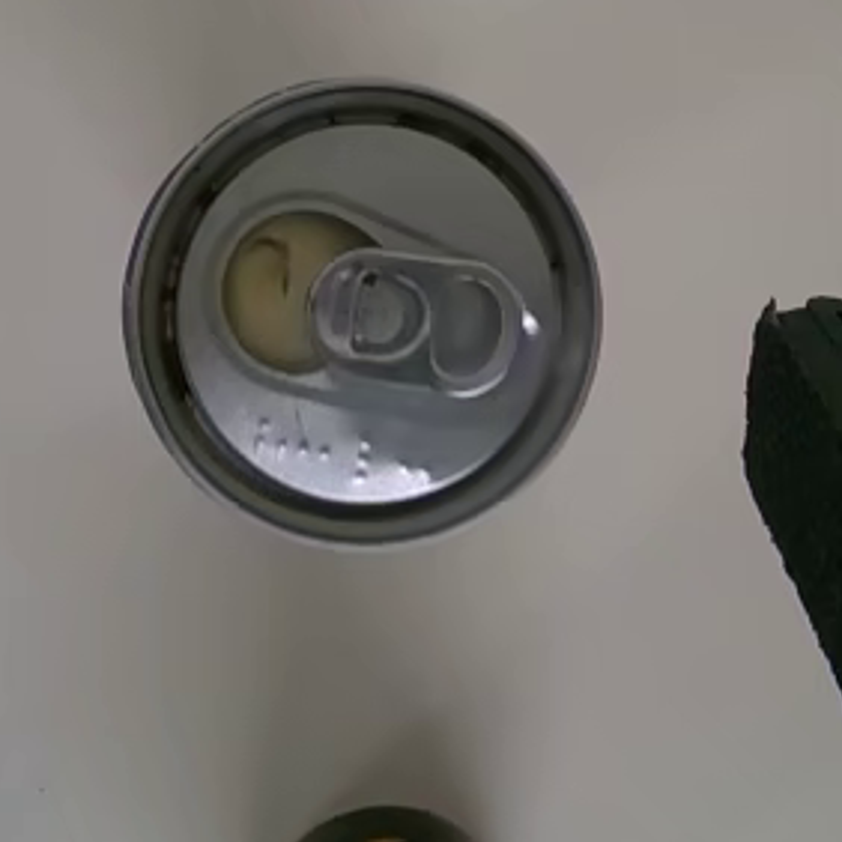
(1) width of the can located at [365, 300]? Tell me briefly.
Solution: Just about 2.2 in.
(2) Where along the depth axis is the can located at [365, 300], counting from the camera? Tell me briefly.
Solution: Maybe 5.4 in.
